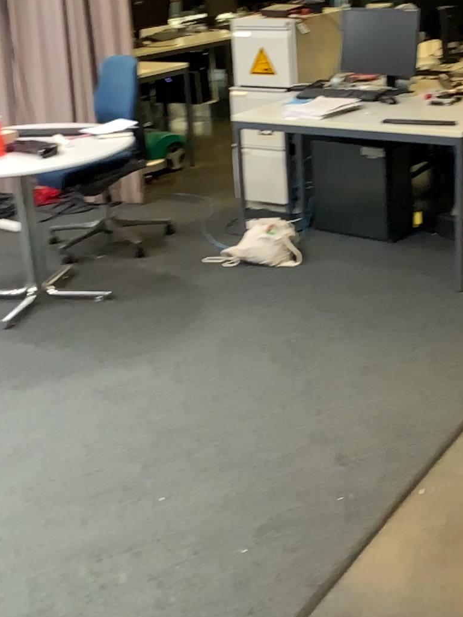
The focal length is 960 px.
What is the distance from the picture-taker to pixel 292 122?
14.4 ft

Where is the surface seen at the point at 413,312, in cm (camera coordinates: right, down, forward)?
(77, 2, 402)

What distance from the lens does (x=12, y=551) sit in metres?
2.71

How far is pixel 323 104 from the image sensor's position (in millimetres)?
4598

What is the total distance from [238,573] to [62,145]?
7.65ft

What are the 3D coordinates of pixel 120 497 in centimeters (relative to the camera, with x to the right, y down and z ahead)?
(-32, 54, 290)

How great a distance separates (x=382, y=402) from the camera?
3313 millimetres

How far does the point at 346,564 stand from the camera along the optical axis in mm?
2512

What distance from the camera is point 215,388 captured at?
3.52m

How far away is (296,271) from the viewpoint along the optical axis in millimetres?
4556

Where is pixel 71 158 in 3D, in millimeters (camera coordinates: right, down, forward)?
(-664, -622, 3999)

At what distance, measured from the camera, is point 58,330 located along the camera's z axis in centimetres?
410

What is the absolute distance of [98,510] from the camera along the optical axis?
9.34 feet
